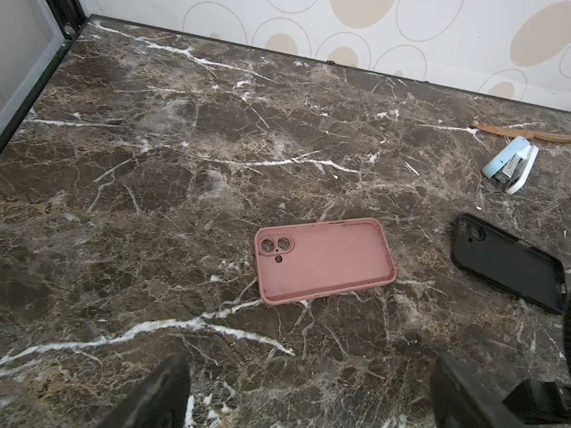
> From the camera's view, is my hand to the right of the pink phone case at (322, 259)?
nope
> Pretend the robot grabs the black case at (507, 261) and brings it to the pink phone case at (322, 259). Does the gripper carry it left or right in the frame?
left
